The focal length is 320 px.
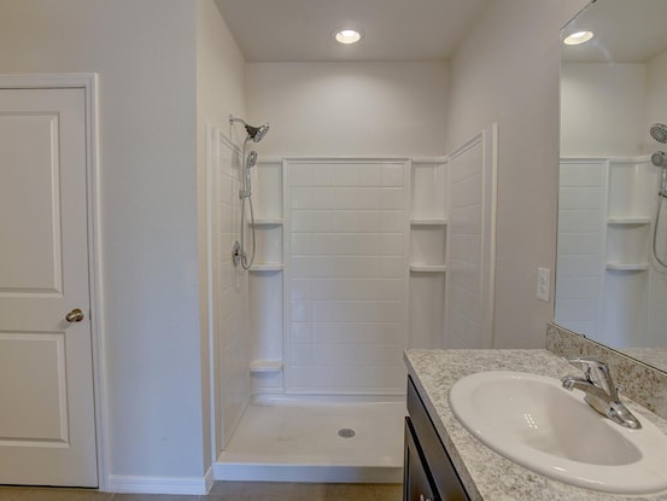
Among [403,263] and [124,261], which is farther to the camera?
[403,263]

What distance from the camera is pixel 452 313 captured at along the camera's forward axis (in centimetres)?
225

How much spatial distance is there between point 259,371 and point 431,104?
2401 mm

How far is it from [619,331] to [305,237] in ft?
6.08

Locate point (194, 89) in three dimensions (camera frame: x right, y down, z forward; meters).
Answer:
(-0.68, -0.79, 1.56)

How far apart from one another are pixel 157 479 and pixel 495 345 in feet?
6.18

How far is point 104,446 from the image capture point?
65.4 inches

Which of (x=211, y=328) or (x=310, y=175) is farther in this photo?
(x=310, y=175)

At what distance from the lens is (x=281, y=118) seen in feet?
7.91

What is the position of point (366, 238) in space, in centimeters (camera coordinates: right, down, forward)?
(25, -9, 242)

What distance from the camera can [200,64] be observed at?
1600 mm

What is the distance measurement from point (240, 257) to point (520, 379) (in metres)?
1.76

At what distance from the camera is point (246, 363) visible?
2.38m

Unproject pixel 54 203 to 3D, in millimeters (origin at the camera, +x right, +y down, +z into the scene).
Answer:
(-1397, -237, 1612)

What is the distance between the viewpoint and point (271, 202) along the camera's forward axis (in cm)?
245

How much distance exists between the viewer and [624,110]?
35.7 inches

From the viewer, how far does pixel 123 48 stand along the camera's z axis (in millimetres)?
1561

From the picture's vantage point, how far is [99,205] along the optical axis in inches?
62.9

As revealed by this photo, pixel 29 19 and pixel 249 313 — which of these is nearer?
pixel 29 19

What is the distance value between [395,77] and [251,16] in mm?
1081

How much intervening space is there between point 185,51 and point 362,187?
1355 millimetres
